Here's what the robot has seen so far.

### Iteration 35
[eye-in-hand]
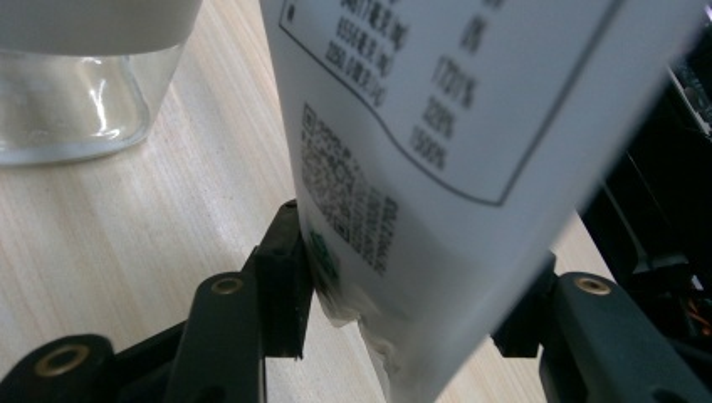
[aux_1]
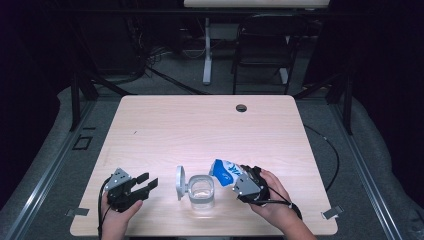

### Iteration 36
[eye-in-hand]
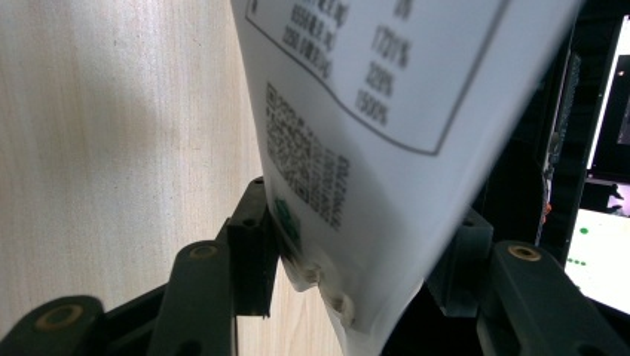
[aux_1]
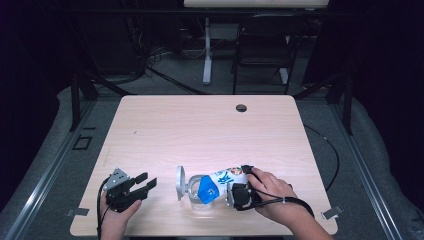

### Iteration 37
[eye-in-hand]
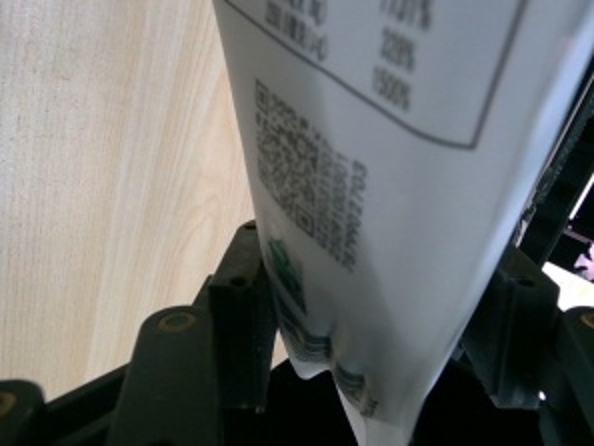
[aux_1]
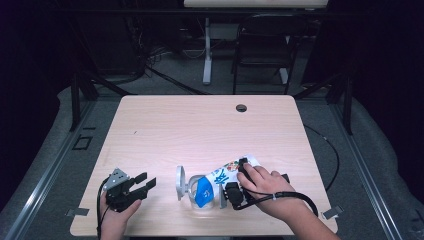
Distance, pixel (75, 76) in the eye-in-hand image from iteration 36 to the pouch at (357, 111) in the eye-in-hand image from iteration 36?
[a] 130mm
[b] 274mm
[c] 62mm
[a] 130mm
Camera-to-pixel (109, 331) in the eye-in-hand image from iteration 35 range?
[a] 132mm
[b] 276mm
[a] 132mm
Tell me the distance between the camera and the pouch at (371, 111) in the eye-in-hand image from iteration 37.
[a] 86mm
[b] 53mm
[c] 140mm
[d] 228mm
[b] 53mm
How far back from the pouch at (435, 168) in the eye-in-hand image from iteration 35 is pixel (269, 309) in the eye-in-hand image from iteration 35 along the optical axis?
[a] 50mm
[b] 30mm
[b] 30mm
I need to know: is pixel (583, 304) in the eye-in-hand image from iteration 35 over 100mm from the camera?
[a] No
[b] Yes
[a] No
